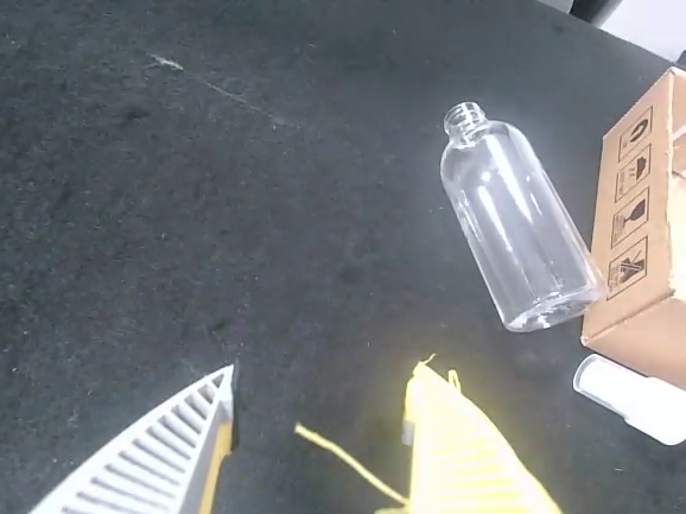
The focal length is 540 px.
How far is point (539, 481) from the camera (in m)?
0.21
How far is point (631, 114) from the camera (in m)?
0.29
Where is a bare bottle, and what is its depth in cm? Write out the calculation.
Location: (520, 230)
Endpoints: (463, 102), (561, 322)
Apparent size = sqrt((561 - 463)**2 + (322 - 102)**2) = 241 px
Actual size ~ 10.7 cm
Distance from the camera = focal length * actual size / apparent size = 540 * 10.7 / 241 = 24.0 cm
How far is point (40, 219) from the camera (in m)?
0.22
